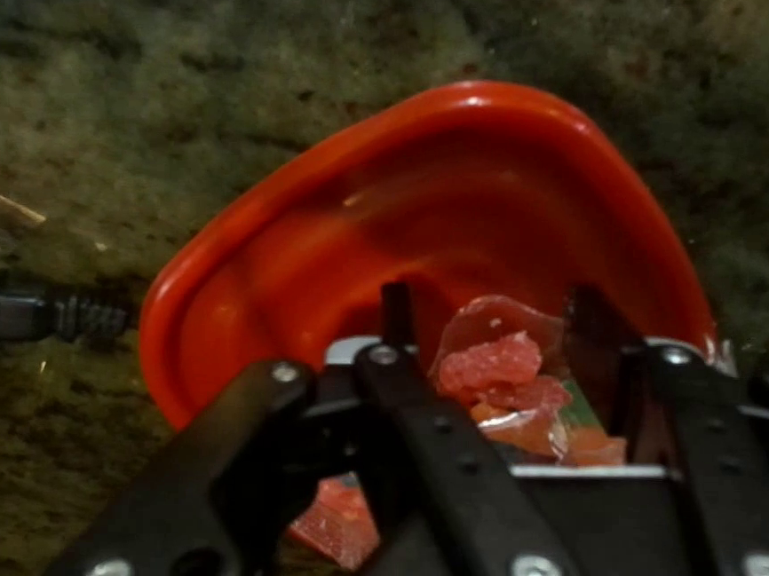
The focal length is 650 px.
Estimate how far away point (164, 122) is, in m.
0.172
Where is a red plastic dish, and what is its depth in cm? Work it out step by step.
Location: (471, 197)
Edge pixels: (156, 280), (656, 204)
Span in pixels = √((656 - 156)² + (280 - 204)²) = 506 px
Real span ≈ 13.5 cm
Depth = focal length × real span / span in pixels = 650 × 13.5 / 506 = 17.3 cm
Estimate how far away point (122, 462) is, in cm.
23.2
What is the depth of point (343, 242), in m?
0.178
